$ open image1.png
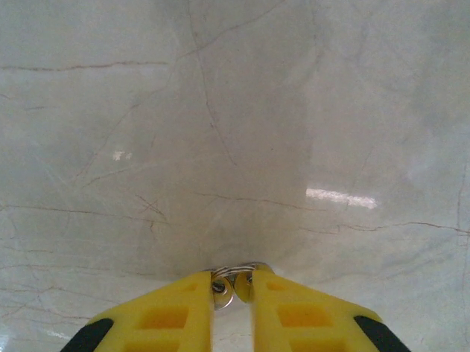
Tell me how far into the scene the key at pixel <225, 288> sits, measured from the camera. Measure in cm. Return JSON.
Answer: {"result_cm": 9.7}
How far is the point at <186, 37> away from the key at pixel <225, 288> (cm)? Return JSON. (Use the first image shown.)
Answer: {"result_cm": 7.6}
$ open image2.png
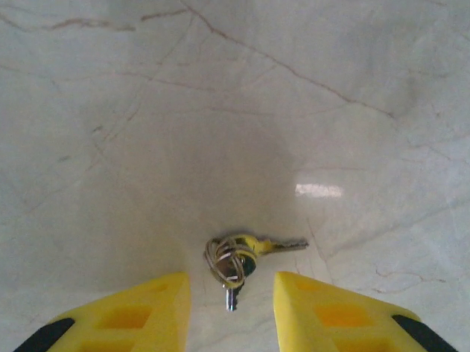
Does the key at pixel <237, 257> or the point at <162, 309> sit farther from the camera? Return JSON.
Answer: {"result": "key at pixel <237, 257>"}
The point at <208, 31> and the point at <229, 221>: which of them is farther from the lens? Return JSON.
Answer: {"result": "point at <229, 221>"}
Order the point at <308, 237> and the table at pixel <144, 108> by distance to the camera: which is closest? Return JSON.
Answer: {"result": "table at pixel <144, 108>"}
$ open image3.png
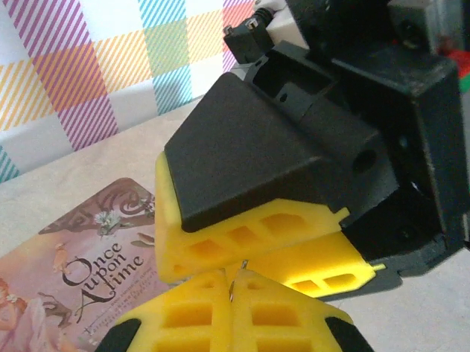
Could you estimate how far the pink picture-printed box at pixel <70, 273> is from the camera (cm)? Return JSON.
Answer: {"result_cm": 27.0}
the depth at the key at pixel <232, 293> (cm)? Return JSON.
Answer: {"result_cm": 7.5}
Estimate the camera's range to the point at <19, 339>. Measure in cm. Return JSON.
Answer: {"result_cm": 23.0}
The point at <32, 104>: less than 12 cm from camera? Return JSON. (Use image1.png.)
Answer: {"result": true}
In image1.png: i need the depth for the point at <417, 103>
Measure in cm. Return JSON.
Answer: {"result_cm": 7.0}
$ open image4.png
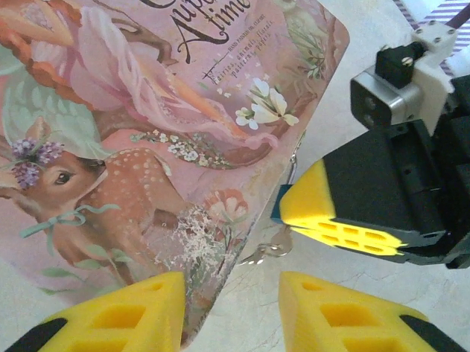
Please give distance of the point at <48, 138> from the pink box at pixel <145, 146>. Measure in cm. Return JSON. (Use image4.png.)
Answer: {"result_cm": 3.3}
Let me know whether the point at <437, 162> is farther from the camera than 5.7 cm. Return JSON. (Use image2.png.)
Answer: {"result": true}
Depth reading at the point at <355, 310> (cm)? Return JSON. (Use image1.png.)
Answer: {"result_cm": 6.7}
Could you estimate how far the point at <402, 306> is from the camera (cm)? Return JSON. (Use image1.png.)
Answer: {"result_cm": 10.6}
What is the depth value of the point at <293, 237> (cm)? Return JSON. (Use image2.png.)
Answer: {"result_cm": 9.4}
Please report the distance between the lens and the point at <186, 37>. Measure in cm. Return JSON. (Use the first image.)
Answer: {"result_cm": 6.1}
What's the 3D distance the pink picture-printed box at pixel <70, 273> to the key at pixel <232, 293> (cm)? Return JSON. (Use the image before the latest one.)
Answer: {"result_cm": 25.6}
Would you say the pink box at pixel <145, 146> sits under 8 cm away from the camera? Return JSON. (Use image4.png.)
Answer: {"result": false}
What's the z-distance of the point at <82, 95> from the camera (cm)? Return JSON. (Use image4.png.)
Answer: {"result_cm": 11.2}
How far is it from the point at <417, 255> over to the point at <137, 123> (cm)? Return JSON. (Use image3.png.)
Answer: {"result_cm": 56.0}
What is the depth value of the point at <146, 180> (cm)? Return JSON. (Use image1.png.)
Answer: {"result_cm": 7.7}
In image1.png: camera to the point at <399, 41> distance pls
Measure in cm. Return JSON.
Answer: {"result_cm": 6.3}
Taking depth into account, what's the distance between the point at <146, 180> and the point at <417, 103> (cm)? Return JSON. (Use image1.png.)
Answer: {"result_cm": 7.0}
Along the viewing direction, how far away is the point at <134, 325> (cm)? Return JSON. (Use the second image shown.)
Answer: {"result_cm": 7.3}
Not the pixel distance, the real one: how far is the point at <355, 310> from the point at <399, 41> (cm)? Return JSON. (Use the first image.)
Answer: {"result_cm": 6.1}
